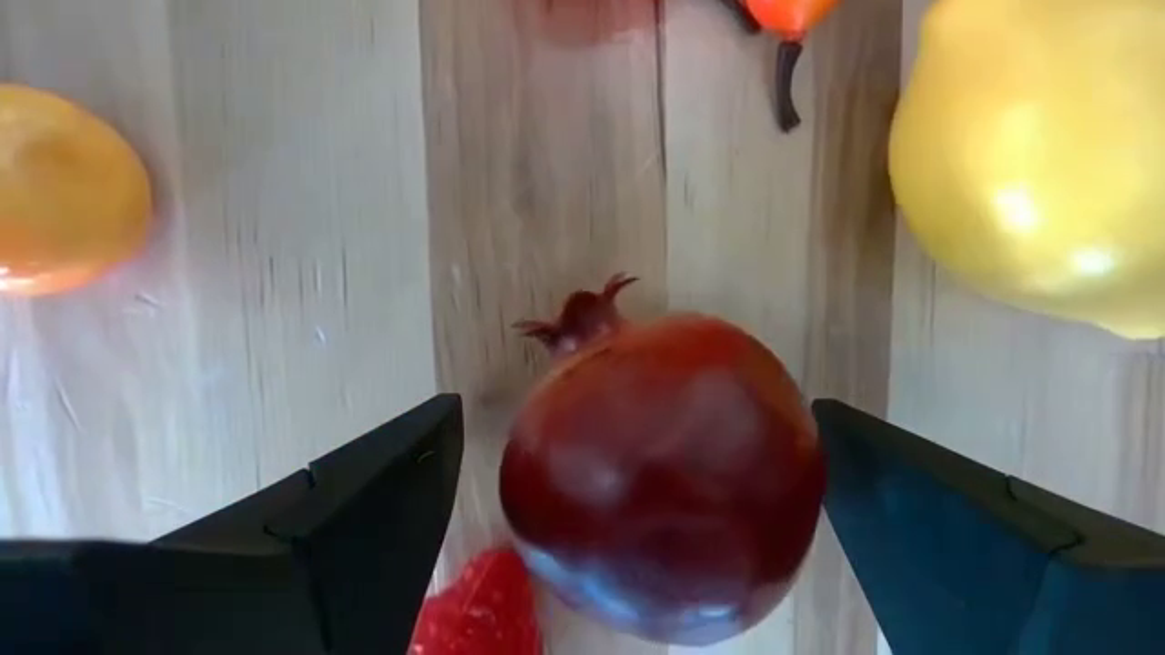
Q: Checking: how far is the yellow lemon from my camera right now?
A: 77 millimeters.
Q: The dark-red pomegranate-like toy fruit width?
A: 45 millimeters.
